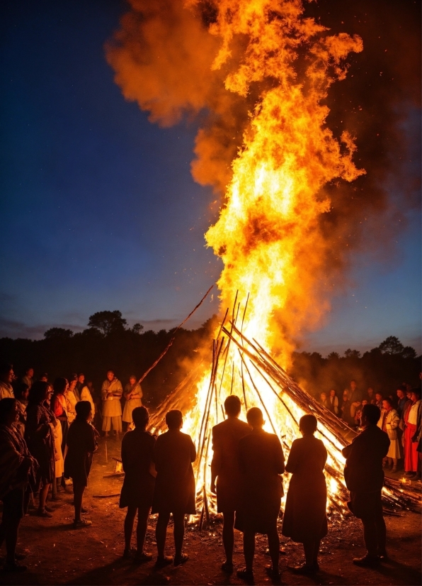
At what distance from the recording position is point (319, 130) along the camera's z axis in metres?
8.80

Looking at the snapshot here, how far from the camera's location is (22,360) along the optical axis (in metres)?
31.0

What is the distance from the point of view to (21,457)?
440cm

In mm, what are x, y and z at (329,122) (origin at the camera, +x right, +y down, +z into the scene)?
(2667, -3829, 9016)

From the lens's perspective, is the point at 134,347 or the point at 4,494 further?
the point at 134,347

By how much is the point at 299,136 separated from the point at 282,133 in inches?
14.8

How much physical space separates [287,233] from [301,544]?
5926 millimetres

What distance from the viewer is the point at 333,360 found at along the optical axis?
27.4m

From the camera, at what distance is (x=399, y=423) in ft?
30.5

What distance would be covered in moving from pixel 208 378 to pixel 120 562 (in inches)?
158

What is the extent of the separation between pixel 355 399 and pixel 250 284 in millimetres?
8038

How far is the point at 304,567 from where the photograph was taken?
14.4 ft

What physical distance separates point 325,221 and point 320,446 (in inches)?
287

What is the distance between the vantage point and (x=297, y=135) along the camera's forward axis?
8.73 metres

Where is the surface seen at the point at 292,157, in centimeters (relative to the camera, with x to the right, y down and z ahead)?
(178, -295, 872)

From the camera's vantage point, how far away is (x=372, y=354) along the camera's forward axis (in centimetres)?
2727

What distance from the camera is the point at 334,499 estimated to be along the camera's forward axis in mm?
6465

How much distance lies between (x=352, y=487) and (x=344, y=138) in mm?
7433

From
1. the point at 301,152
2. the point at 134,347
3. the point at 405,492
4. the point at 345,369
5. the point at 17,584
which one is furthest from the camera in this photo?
the point at 134,347

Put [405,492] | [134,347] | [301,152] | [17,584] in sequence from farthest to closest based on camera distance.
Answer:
[134,347] → [301,152] → [405,492] → [17,584]

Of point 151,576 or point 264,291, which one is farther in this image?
point 264,291

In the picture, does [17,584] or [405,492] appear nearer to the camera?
[17,584]

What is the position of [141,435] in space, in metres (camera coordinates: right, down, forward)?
(-0.84, 1.72, 4.84)
